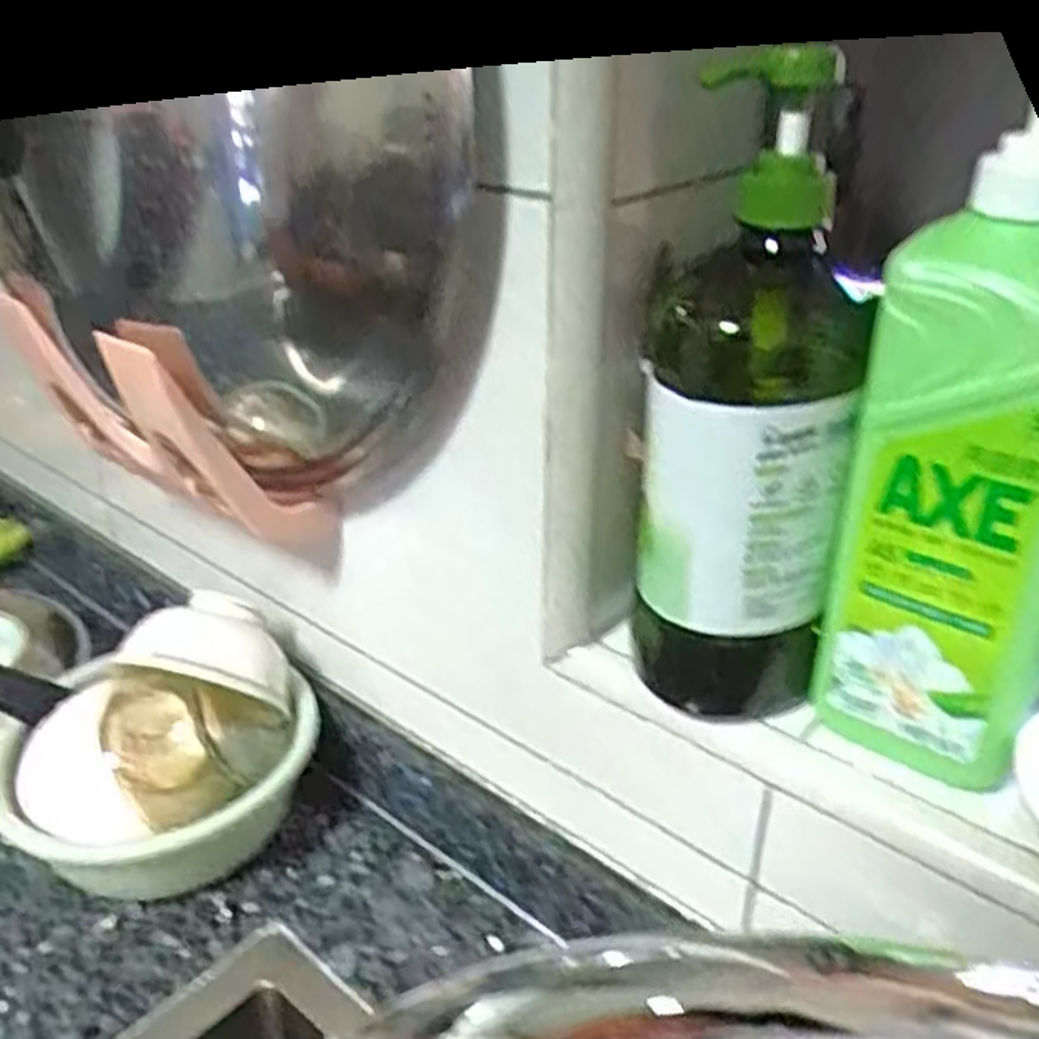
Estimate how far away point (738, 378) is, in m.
0.375
